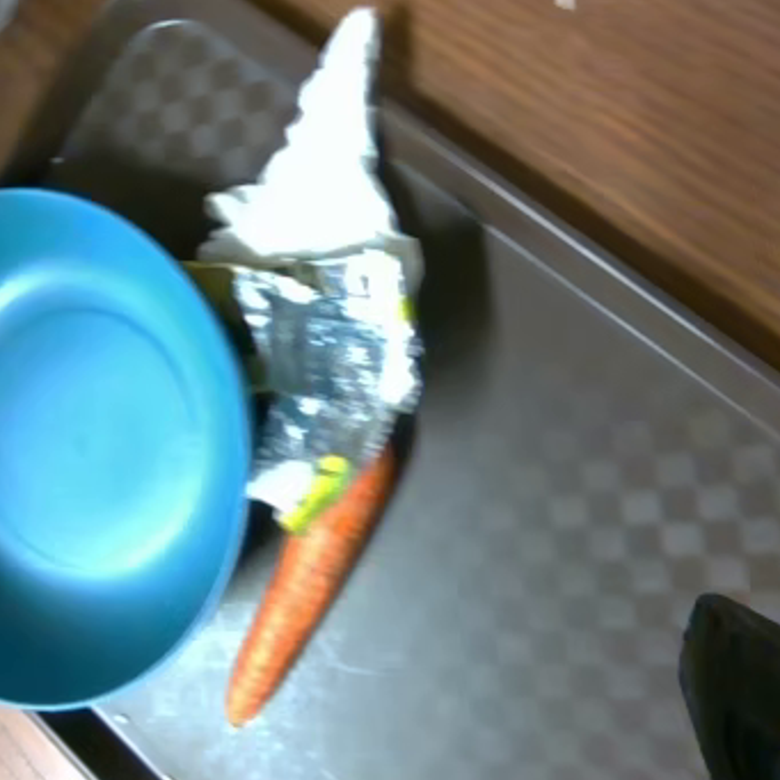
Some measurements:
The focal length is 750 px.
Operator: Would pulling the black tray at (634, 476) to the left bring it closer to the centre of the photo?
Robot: yes
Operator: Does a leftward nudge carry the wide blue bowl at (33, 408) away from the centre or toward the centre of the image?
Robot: away from the centre
